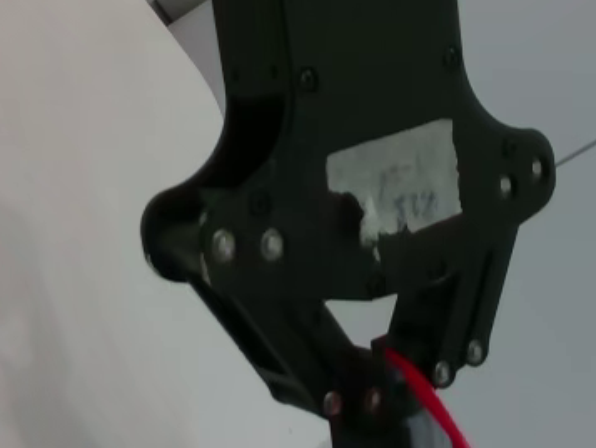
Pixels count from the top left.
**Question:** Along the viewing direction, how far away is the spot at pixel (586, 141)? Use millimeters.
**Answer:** 626 millimeters

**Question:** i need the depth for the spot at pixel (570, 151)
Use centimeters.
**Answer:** 62.8 centimeters

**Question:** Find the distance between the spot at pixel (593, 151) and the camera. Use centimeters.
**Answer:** 61.9 centimeters

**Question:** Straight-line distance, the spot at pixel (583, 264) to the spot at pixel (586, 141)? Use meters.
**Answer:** 0.087 meters

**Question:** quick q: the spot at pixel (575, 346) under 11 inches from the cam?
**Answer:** no

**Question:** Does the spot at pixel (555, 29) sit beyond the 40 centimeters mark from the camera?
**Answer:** yes

